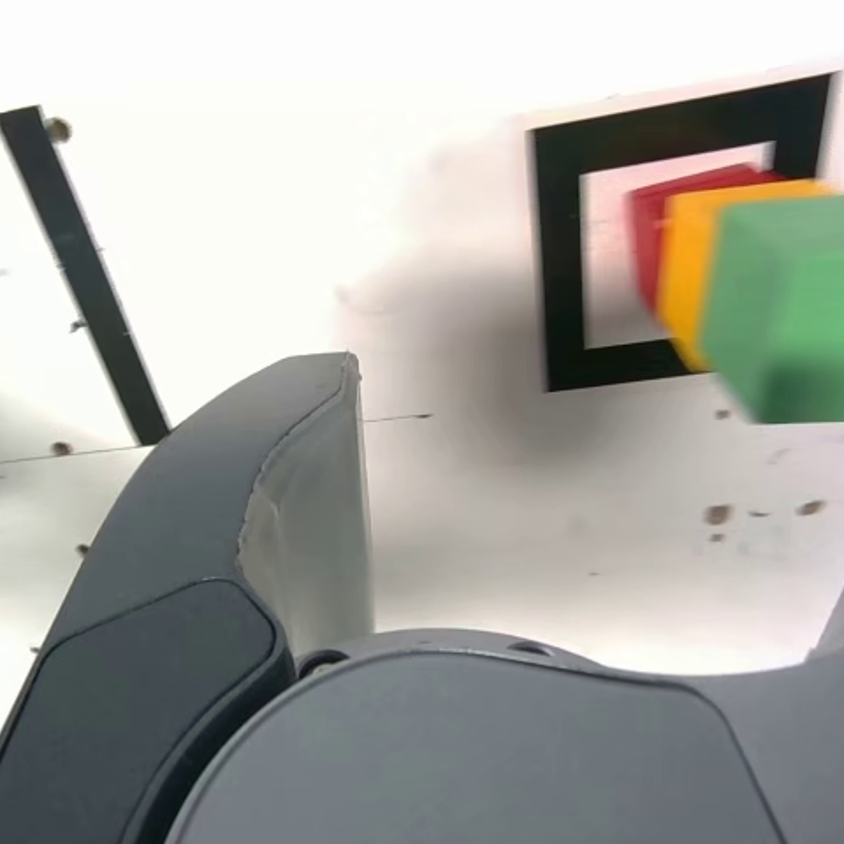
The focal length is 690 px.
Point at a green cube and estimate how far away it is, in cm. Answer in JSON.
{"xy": [809, 320], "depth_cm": 14.8}
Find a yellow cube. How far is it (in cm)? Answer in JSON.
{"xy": [693, 211], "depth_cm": 19.2}
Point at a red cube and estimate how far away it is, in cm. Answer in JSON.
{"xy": [649, 201], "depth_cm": 23.4}
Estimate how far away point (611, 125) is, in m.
0.23
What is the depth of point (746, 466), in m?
0.30
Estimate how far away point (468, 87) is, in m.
0.23
